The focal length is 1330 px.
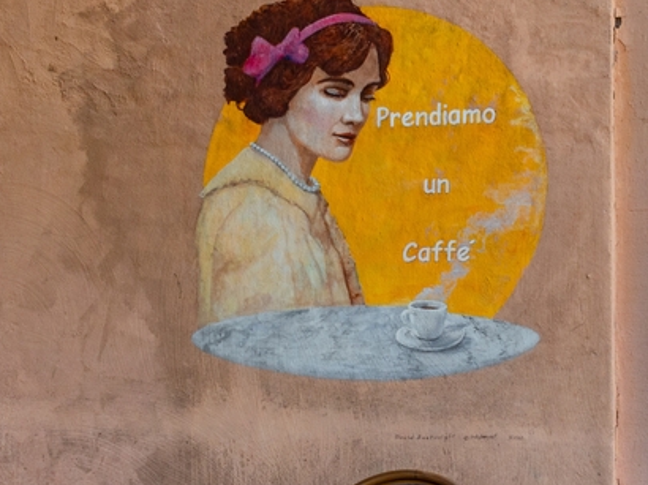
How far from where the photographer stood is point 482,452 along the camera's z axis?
595 cm

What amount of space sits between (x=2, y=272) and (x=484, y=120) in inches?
107

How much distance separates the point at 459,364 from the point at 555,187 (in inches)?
36.2

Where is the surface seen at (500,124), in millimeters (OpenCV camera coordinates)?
(802, -538, 6016)

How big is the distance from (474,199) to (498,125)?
14.0 inches

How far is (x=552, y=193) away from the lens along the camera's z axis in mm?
5894

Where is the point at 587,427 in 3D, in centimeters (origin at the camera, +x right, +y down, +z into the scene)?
(115, 81, 574)

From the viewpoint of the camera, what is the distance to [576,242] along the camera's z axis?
584 centimetres

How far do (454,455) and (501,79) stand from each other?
1.72m

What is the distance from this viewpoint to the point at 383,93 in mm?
6274

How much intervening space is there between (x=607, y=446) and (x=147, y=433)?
2.33m

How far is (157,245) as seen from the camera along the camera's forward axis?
22.1ft

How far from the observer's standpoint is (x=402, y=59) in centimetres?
624

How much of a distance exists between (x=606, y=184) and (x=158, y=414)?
2500mm

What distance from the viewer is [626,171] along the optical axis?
19.1 ft

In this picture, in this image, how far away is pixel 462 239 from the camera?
240 inches

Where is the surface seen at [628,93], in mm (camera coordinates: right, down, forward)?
(1348, -658, 5828)

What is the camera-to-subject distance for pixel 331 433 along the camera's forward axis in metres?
6.28
